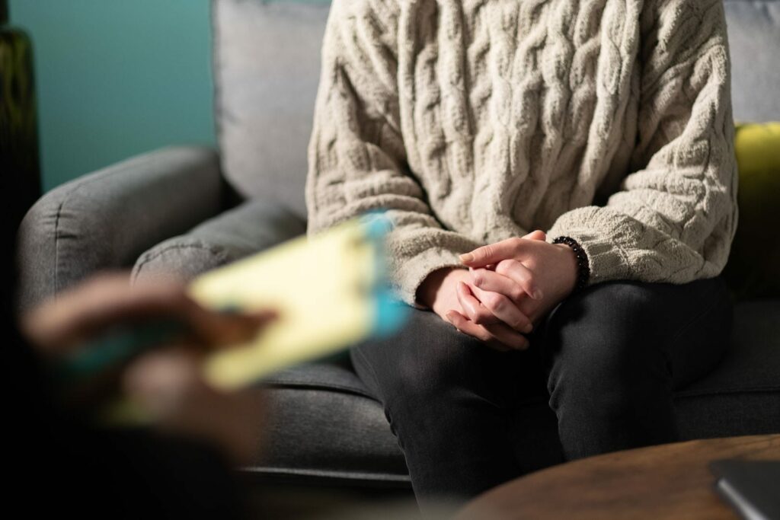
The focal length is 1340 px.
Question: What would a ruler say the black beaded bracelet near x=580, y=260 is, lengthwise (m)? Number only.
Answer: 0.06

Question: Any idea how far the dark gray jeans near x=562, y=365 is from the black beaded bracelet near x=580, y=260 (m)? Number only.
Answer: 0.15

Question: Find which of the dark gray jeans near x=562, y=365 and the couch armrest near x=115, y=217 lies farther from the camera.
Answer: couch armrest

